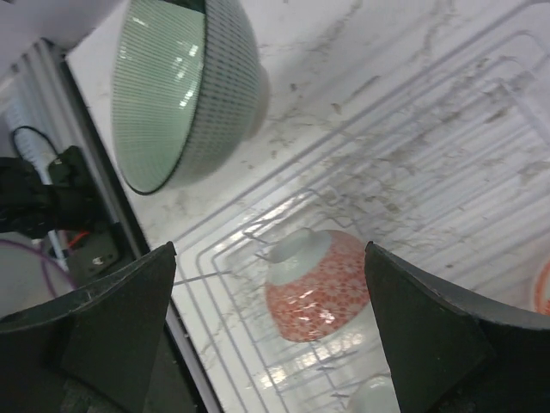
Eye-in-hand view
The photo places the red flowered bowl seen at [322, 279] at a depth of 263 millimetres.
Subtracting the depth of the green bowl seen at [176, 86] from that of the spot at pixel [56, 198] gives 239 millimetres.
The range from the camera to the spot at pixel [336, 318] is 258 millimetres.
Looking through the camera, the spot at pixel [274, 382] is about 396 millimetres away.
In this image, the depth of the spot at pixel [206, 321] is roughly 431 millimetres.
